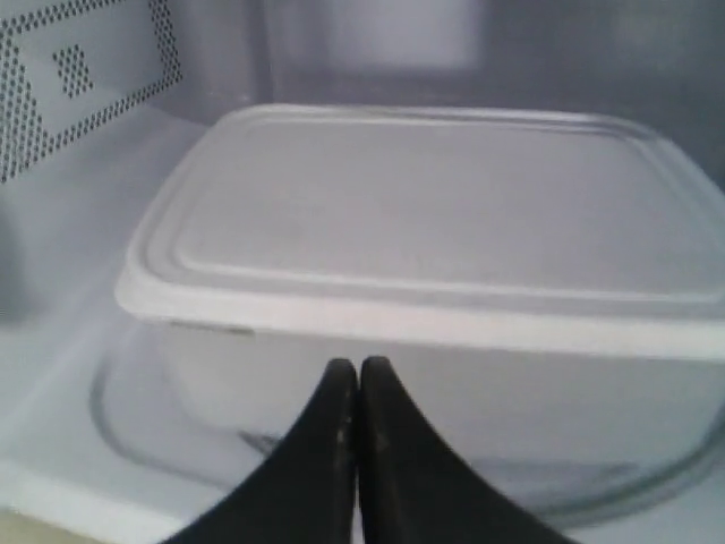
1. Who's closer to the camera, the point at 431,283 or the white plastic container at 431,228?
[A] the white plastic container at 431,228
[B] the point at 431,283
[B]
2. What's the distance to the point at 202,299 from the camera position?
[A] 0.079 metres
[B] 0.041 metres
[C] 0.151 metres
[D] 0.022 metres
[C]
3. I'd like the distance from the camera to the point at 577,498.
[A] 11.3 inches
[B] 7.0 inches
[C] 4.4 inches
[B]
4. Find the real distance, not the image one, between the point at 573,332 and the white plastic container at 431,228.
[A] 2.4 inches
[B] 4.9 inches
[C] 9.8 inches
[A]
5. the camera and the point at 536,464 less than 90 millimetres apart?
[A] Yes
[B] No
[B]
